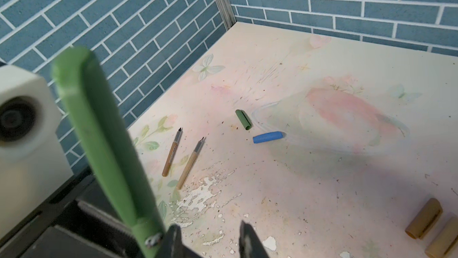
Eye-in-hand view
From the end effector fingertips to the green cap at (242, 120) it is 43 centimeters.
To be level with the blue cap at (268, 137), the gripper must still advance 33 centimeters.
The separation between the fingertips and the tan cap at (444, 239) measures 36 centimeters.
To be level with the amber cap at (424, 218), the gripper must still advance 14 centimeters.
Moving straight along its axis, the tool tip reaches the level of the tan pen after 34 centimeters.
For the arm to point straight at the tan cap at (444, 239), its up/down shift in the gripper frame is 17 centimeters down.
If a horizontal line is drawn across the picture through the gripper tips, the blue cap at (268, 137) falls above it.
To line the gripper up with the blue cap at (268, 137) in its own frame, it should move 13 centimeters right and 18 centimeters down.
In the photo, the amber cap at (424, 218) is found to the right of the gripper.
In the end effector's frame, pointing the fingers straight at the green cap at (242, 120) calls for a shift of 9 centimeters right and 17 centimeters down.
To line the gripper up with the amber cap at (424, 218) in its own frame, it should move 29 centimeters right and 17 centimeters down.
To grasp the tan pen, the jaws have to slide left.
